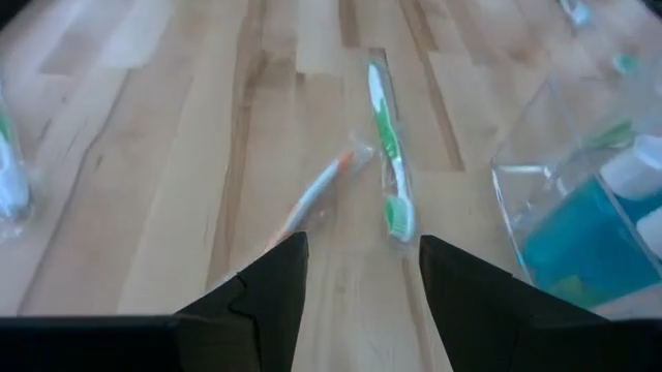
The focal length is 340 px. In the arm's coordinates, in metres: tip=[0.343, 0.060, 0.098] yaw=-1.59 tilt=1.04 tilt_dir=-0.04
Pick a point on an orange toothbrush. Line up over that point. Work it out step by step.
Orange toothbrush: at (312, 194)
Where the gripper would land: (347, 333)
Gap right in the image ≈ -0.022 m
Gap up in the image ≈ 0.087 m
Image right, in the arm's axes = (cos(yaw), sin(yaw)) = (cos(-1.59), sin(-1.59)) = (-0.019, -1.000)
Image up, in the arm's axes = (-sin(yaw), cos(yaw)) = (1.000, -0.019)
Move = gap right × image right + gap up × image up = -0.022 × (-0.019, -1.000) + 0.087 × (1.000, -0.019) = (0.087, 0.020) m
New position = tip + move = (0.343, 0.060) + (0.087, 0.020) = (0.430, 0.080) m
Length of the move = √(0.087² + 0.020²) = 0.089 m
Lined up already (within 0.02 m)? 0.089 ≥ 0.02, so no
